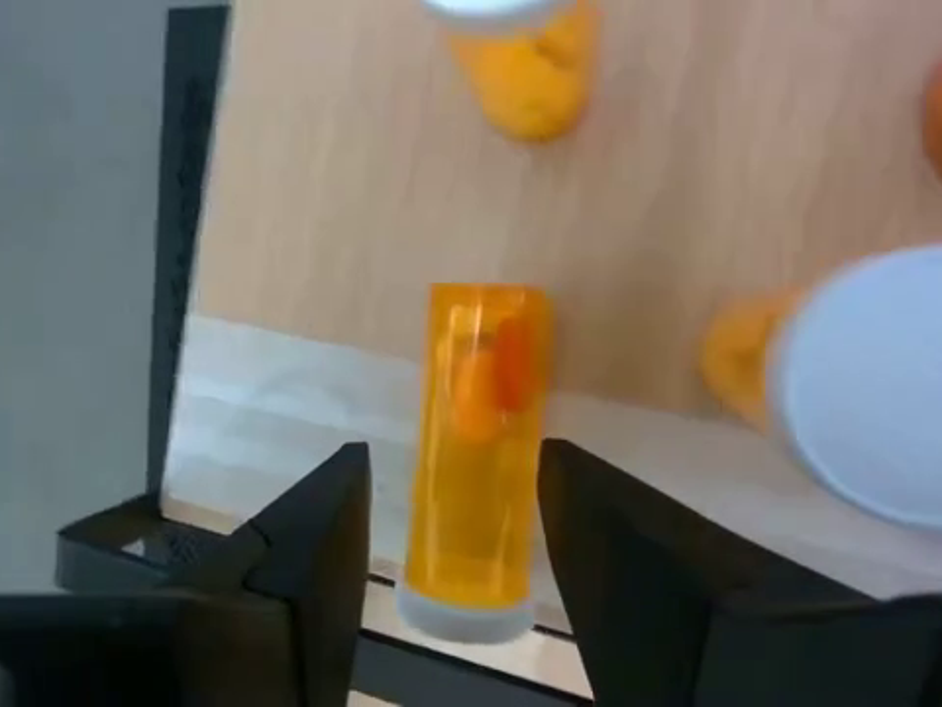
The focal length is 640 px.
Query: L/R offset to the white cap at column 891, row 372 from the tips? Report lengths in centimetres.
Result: 3.8 cm right.
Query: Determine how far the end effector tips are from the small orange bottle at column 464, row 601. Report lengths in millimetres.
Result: I'd put it at 22 mm.
